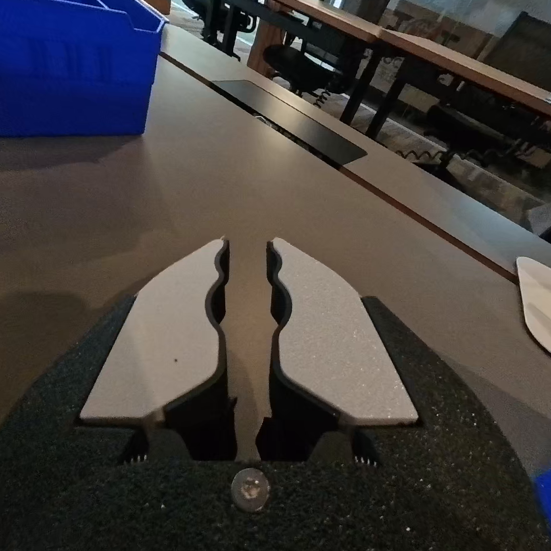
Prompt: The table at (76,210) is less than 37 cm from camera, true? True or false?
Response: true

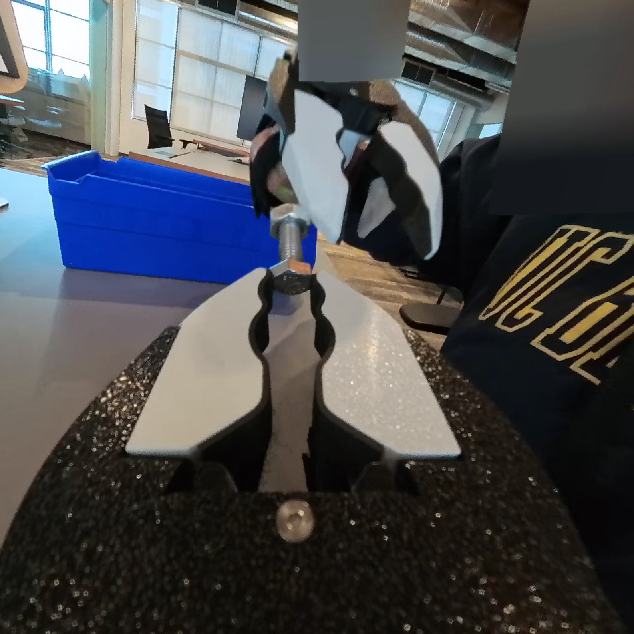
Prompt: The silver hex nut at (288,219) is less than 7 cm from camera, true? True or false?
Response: false

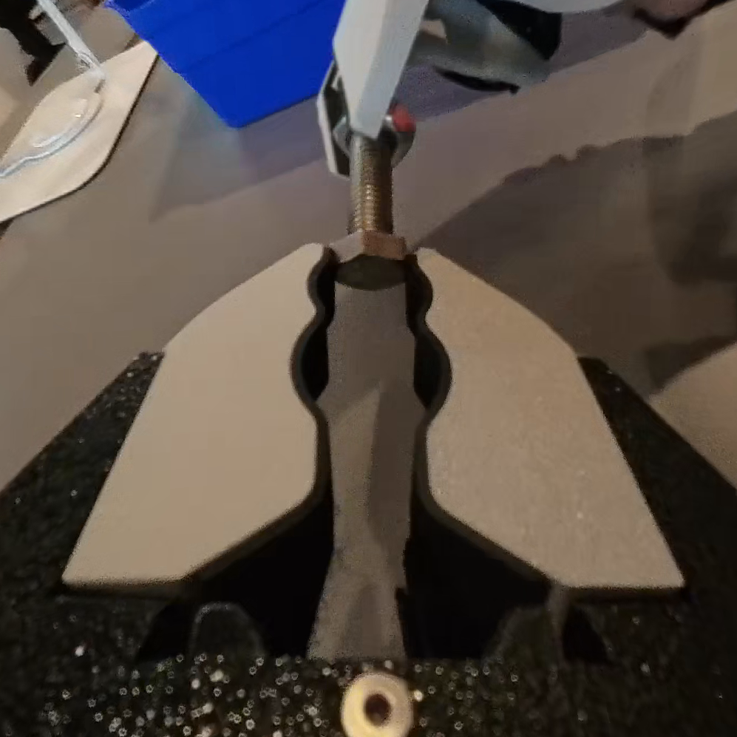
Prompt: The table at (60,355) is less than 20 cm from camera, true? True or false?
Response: false

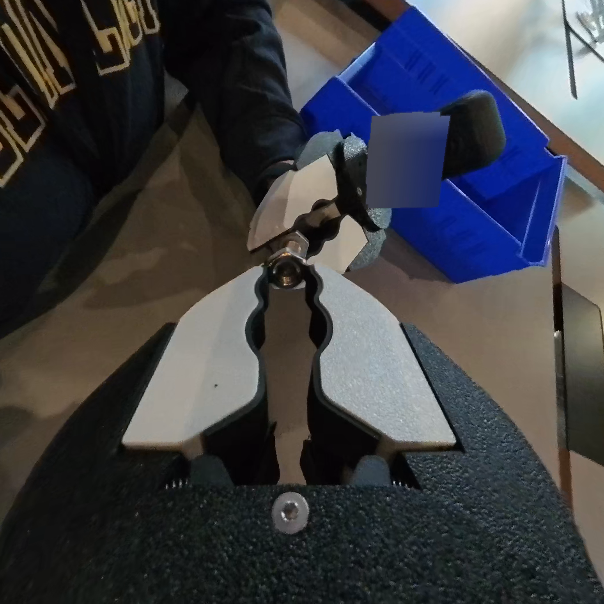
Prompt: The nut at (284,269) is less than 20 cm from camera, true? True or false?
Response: true

